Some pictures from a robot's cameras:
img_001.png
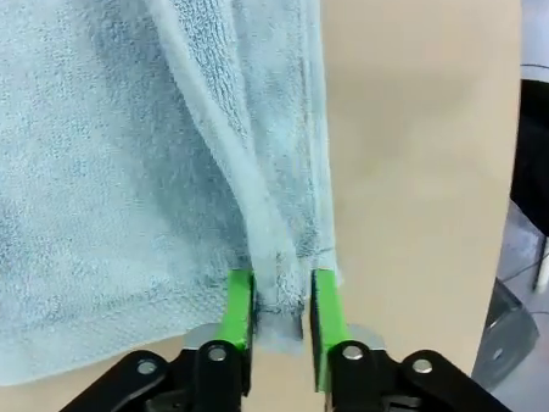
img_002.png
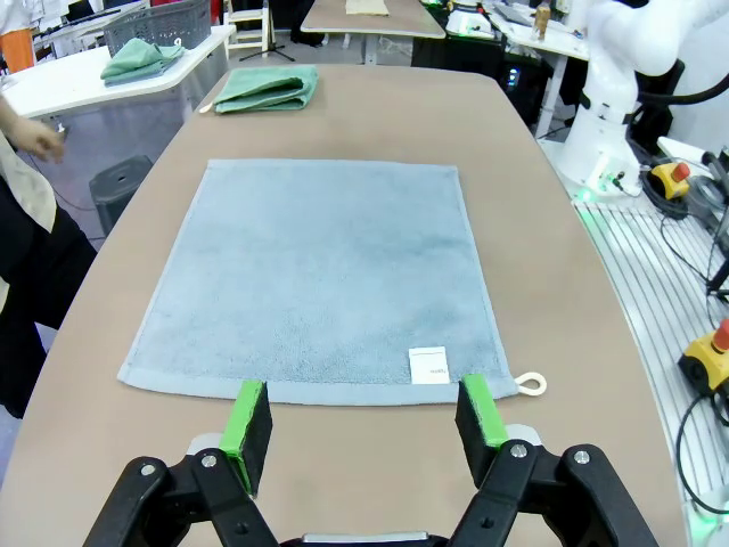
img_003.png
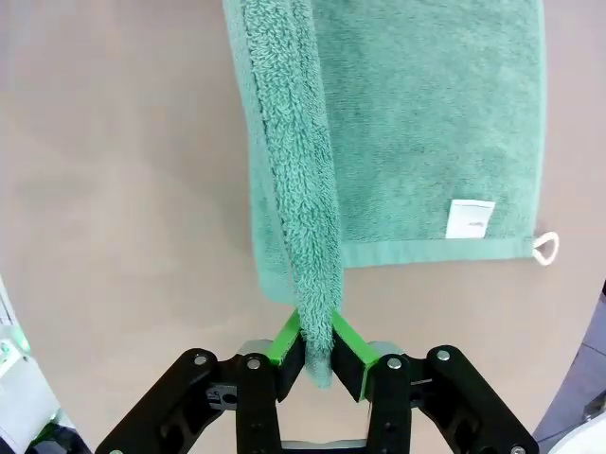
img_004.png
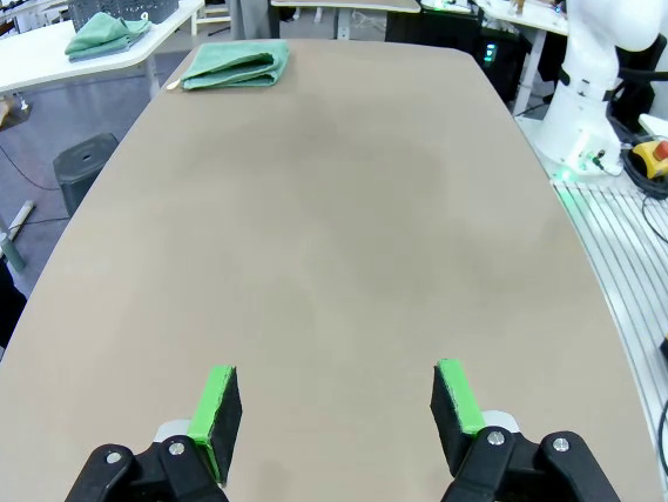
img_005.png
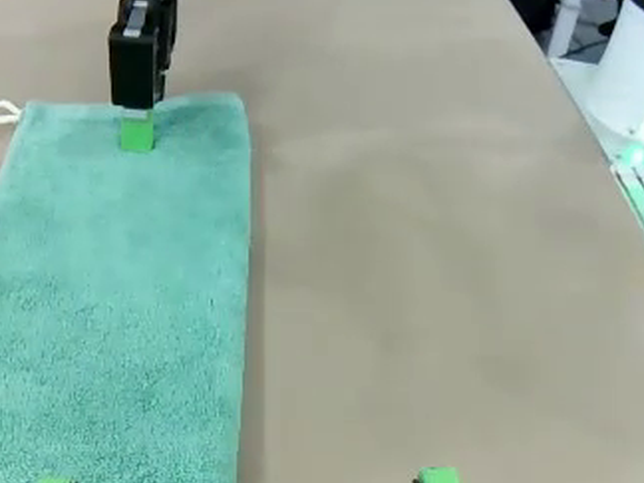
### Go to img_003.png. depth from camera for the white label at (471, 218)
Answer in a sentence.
The depth of the white label at (471, 218) is 22.5 cm.

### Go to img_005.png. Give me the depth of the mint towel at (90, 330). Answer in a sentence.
The estimated depth of the mint towel at (90, 330) from the camera is 37.6 cm.

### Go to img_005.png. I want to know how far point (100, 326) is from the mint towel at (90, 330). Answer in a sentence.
distance from point (100, 326) to the mint towel at (90, 330) is roughly 0.6 cm

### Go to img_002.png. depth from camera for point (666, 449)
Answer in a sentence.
Point (666, 449) lies at roughly 28.0 cm from the camera.

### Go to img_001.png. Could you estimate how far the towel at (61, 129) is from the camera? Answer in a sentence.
The camera is separated from the towel at (61, 129) by 12.8 cm.

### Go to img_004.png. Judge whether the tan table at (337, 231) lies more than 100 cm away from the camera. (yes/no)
no

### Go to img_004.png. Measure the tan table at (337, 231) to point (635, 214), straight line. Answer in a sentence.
As the crow flies, the tan table at (337, 231) to point (635, 214) is 66.9 cm.

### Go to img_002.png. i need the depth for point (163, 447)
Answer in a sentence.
The distance from the camera to point (163, 447) comes out to 28.2 cm.

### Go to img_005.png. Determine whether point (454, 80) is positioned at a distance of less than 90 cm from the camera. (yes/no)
yes

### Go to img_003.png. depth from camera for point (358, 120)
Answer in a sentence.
Seen from the camera, point (358, 120) lies at a depth of 19.7 cm.

